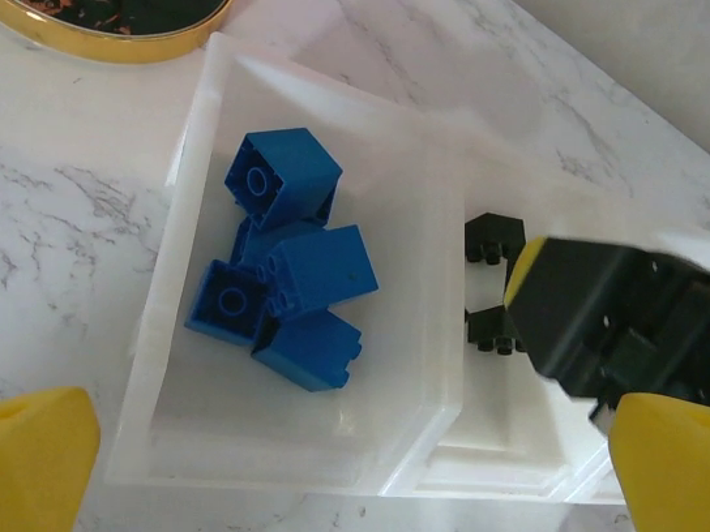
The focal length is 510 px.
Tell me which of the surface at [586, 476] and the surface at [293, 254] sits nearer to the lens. the surface at [293, 254]
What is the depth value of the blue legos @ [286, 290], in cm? approximately 21.7 cm
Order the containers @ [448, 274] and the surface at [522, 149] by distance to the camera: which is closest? the containers @ [448, 274]
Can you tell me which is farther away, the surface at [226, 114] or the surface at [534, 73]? the surface at [534, 73]
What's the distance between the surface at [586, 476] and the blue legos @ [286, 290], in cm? approximately 19.8 cm
